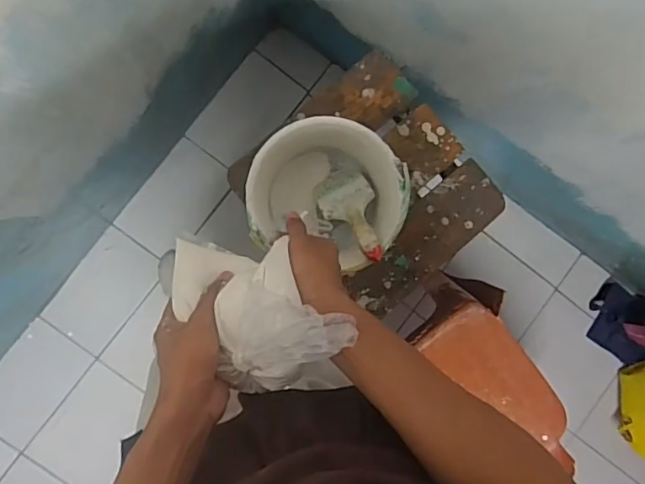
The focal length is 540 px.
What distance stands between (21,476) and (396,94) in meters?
1.343

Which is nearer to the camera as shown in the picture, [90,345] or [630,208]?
[630,208]

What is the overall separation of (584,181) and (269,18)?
32.82 inches

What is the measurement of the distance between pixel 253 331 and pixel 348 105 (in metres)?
0.410

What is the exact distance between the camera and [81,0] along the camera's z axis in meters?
0.663

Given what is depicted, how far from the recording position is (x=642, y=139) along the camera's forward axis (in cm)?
83.3

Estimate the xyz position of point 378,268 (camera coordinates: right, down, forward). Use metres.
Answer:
(0.079, 0.035, 0.748)

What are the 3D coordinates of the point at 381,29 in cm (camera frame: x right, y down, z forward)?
(11.5, -41.5, 102.6)

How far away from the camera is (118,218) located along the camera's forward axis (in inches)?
55.67

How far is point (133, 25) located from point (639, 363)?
1.452 metres

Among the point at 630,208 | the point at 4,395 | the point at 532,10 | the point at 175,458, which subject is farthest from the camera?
the point at 4,395

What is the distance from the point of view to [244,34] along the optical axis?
1286 mm

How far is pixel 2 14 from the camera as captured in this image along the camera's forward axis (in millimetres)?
574

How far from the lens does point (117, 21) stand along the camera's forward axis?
2.508 ft

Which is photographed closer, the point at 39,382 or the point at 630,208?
the point at 630,208

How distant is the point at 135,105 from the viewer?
1047mm

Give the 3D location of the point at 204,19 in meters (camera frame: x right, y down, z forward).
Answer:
(-0.225, -0.427, 1.028)

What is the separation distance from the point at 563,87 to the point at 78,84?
722 mm

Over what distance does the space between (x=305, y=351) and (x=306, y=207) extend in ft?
1.097

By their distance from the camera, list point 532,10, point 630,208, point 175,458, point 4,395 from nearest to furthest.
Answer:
point 175,458 → point 532,10 → point 630,208 → point 4,395

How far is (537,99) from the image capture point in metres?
0.871

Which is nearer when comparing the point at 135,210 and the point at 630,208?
the point at 630,208

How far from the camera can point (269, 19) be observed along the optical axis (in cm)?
132.5
